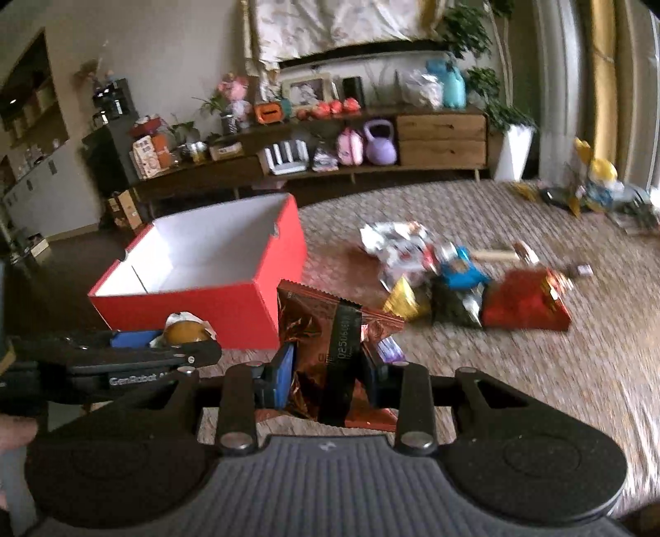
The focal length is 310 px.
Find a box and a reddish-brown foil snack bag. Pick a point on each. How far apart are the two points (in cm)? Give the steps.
Box: pixel (216, 263), depth ~ 54.1 cm
Reddish-brown foil snack bag: pixel (326, 325), depth ~ 13.4 cm
Difference in the image plane ~ 20.5 cm
Depth difference = 54.1 - 13.4 = 40.7 cm
Distance = sqrt(difference in the image plane**2 + depth difference**2) = sqrt(20.5**2 + 40.7**2) = 45.6 cm
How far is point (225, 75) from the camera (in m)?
1.763
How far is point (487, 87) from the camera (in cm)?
133.9
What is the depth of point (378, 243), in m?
0.454
